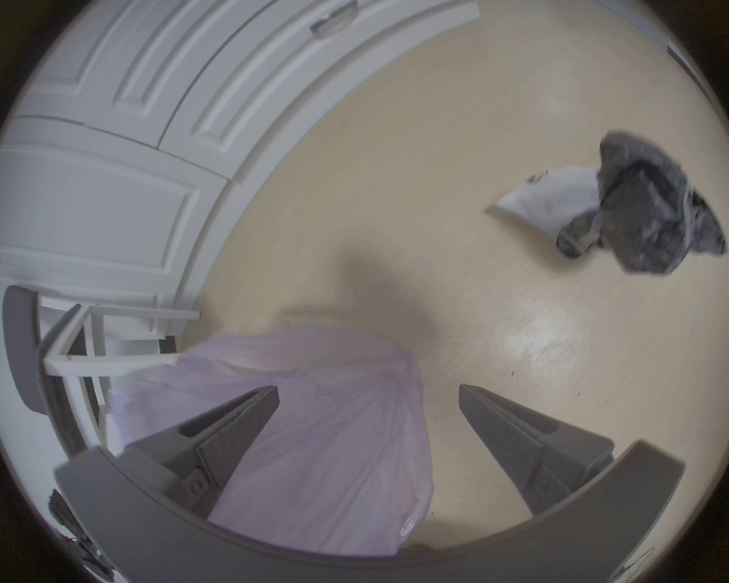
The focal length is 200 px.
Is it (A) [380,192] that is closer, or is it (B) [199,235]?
(A) [380,192]

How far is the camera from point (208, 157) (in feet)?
0.941

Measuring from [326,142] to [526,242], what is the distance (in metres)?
0.389

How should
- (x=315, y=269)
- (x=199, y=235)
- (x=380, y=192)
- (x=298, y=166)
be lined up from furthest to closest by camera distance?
(x=199, y=235), (x=298, y=166), (x=315, y=269), (x=380, y=192)

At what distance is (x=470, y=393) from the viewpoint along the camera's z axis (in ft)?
0.258

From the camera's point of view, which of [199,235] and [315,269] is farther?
[199,235]

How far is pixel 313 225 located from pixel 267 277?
0.478ft

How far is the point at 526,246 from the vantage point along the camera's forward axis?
0.174 meters

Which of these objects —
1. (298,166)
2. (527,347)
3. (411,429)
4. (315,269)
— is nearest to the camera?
(527,347)

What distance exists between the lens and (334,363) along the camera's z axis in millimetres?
276

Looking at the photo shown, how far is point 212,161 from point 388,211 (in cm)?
39.0

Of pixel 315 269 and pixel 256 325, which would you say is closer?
pixel 315 269

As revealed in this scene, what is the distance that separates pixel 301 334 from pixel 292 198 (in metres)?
0.268

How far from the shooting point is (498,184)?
190mm

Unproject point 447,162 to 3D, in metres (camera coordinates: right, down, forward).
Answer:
(0.110, -0.172, 0.222)

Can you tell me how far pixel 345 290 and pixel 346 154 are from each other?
0.801 ft

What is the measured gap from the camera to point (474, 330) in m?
0.197

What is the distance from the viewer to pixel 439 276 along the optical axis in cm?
22.1

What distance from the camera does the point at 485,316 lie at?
0.192 m

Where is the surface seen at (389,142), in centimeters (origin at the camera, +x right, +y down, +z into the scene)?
(4.0, -23.7, 26.6)

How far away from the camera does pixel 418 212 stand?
0.778 feet

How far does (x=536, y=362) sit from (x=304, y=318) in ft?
1.057

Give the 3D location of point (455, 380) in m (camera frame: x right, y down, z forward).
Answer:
(0.105, 0.101, 0.202)
